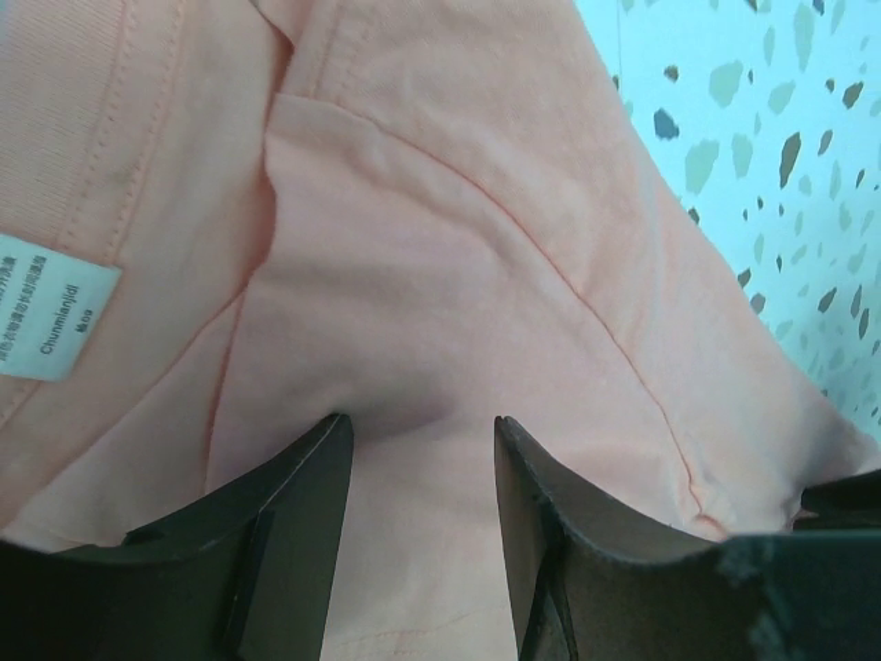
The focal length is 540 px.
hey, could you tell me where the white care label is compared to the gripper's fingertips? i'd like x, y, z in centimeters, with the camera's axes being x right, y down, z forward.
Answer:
(-7.5, -3.3, -3.7)
